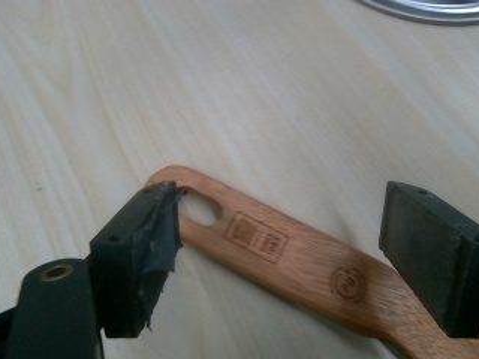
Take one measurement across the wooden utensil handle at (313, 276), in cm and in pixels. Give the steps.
Physical span ≈ 2.4 cm
Edges: (301, 302), (333, 237)
Apparent span = √((333 − 301)² + (302 − 237)²) = 72 px
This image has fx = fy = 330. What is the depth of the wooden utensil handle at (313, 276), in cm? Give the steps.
Depth = focal length × physical span ÷ apparent span = 330 × 2.4 ÷ 72 = 11.0 cm
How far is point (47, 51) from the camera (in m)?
0.151
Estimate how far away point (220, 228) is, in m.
0.112
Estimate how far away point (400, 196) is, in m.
0.086
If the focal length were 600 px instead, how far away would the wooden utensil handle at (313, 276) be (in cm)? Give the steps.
Depth = focal length × physical span ÷ apparent span = 600 × 2.4 ÷ 72 = 20.0 cm
